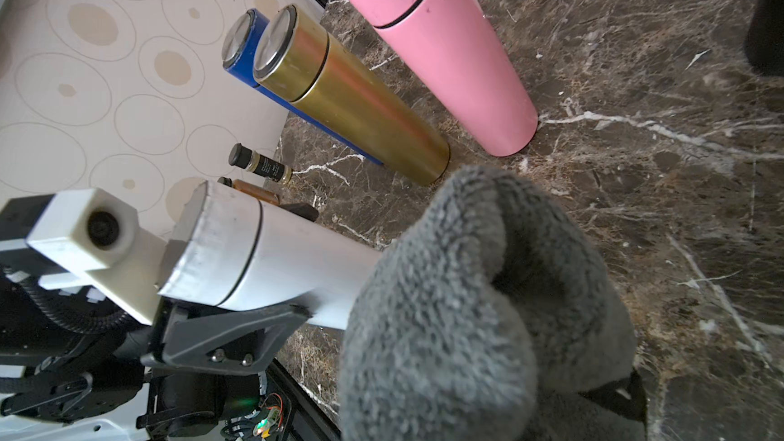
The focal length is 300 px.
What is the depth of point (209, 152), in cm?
65.4
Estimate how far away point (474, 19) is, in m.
0.208
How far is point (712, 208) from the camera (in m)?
0.219
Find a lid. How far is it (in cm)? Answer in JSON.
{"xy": [236, 35], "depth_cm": 29.4}
